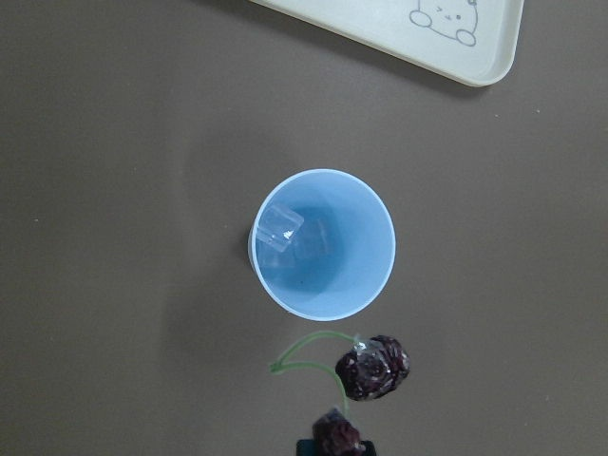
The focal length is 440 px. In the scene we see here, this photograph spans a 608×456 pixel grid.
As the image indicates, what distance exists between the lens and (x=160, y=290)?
278 mm

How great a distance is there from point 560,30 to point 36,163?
1.373 feet

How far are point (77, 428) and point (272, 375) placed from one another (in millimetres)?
120

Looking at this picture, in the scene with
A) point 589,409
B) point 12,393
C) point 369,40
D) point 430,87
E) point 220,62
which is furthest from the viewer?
point 589,409

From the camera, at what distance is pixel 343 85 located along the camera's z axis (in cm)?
32.0

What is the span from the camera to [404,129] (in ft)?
1.09

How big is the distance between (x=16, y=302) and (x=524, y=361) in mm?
359

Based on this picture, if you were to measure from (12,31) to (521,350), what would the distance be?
0.42 meters

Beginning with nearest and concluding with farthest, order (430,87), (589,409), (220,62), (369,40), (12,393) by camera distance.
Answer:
(12,393) → (220,62) → (369,40) → (430,87) → (589,409)

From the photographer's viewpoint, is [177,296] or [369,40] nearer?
[177,296]

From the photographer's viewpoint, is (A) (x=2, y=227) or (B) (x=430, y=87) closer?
(A) (x=2, y=227)

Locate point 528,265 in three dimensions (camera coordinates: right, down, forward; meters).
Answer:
(0.180, 0.028, 0.355)

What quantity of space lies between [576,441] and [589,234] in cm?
17.1

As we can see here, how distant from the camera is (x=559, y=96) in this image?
1.227 feet

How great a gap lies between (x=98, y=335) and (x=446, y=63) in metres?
0.31

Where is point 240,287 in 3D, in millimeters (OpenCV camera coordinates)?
(-42, 37, 292)

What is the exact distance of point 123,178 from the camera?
27.6 centimetres

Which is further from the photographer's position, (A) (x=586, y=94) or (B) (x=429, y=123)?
(A) (x=586, y=94)

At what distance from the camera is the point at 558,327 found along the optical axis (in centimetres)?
36.0

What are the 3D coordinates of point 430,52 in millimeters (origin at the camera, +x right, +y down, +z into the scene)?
(97, -137, 340)

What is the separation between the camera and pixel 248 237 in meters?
0.29

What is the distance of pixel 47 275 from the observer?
0.857 feet

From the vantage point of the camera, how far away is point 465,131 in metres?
0.35
